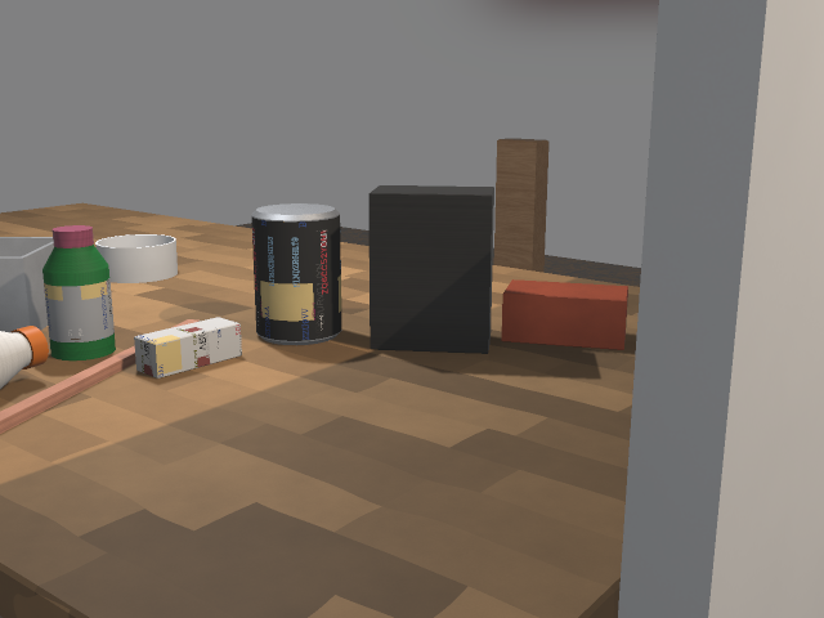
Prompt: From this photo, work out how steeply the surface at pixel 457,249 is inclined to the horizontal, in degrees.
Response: 90 degrees.

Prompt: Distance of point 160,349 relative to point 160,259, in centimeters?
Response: 34.3 centimetres.

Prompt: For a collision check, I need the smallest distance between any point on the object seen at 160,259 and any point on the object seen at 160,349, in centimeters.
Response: 27.9 centimetres.

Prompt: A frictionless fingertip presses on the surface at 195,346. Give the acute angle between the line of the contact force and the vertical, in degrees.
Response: 90 degrees.

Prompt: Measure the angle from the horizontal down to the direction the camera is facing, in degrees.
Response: 15 degrees.

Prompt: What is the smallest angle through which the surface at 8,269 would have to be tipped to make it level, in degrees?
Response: 90 degrees.

